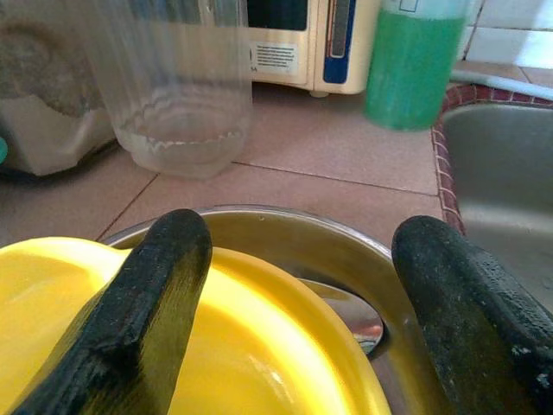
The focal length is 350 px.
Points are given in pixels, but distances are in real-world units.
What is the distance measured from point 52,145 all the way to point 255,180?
123 mm

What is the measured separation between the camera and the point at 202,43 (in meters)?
0.19

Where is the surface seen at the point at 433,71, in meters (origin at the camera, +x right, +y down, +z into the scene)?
(0.113, -0.100, 0.245)

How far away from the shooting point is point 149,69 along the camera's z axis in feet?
0.62

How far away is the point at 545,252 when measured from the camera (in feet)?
1.25

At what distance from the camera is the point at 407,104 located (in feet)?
0.86

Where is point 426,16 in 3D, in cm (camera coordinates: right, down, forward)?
(9.7, -12.6, 22.1)

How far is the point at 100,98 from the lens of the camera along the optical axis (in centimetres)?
21.0

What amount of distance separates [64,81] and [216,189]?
10.4cm

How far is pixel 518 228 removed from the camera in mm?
399

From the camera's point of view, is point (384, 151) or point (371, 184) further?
point (384, 151)

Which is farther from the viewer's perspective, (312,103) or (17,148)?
(312,103)

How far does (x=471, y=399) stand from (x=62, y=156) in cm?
23.1

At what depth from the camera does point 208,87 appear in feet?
0.68

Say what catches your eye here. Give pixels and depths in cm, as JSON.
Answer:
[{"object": "yellow bowl", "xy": [258, 346], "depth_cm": 11.5}, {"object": "steel plate", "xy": [302, 234], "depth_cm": 18.0}]

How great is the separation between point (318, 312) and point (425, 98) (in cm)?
21.4

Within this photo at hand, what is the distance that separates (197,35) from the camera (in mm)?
186

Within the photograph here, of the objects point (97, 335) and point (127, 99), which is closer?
point (97, 335)
